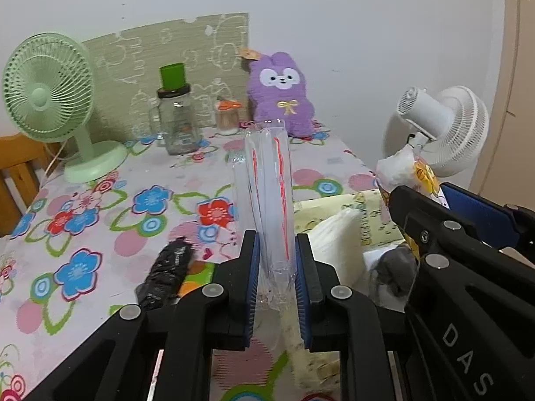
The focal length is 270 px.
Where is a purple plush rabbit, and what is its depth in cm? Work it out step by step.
Pixel: (276, 82)
Edge pixels: (254, 104), (305, 91)
Size in the image = sqrt((305 - 254)^2 + (104 - 91)^2) = 53 px
Physical size: about 11.9 cm
Distance = focal length * physical size / size in the image = 270 * 11.9 / 53 = 60.6 cm
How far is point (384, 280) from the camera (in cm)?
25.2
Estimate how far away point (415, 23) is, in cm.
66.6
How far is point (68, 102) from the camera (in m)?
0.36
